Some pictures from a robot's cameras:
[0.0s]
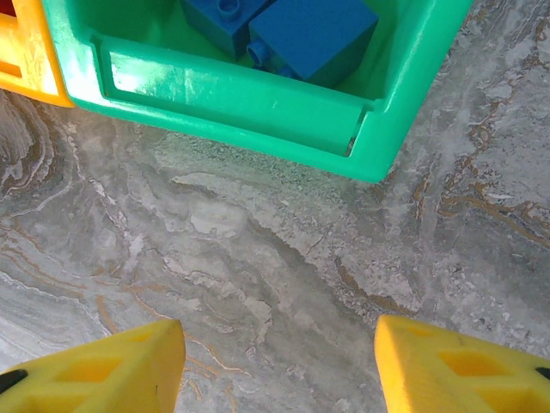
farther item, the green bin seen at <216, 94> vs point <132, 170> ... point <132, 170>
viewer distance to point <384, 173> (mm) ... 118
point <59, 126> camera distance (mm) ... 158
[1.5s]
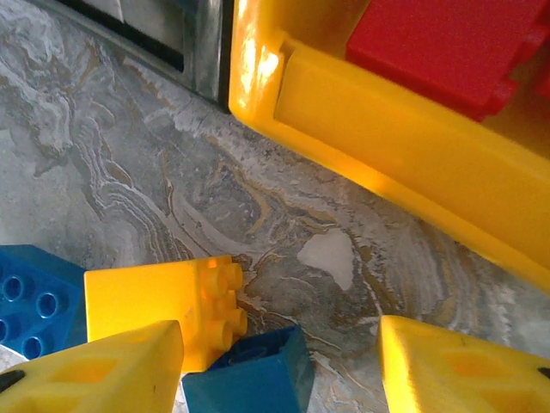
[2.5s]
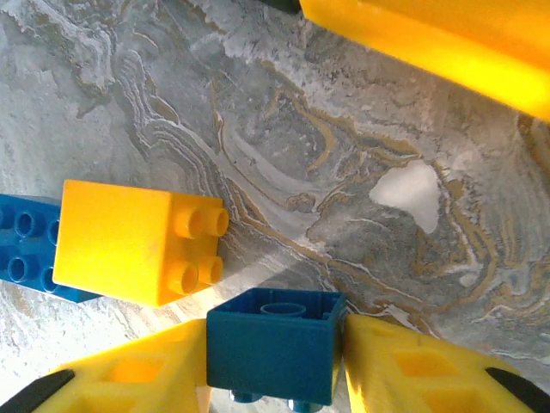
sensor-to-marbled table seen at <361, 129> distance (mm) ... 106
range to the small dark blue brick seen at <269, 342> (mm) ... 78
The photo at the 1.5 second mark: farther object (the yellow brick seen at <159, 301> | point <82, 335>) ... point <82, 335>
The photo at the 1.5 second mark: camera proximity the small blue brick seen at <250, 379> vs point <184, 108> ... small blue brick seen at <250, 379>
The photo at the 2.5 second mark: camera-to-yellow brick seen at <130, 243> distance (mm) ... 93
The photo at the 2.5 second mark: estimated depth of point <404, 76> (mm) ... 102
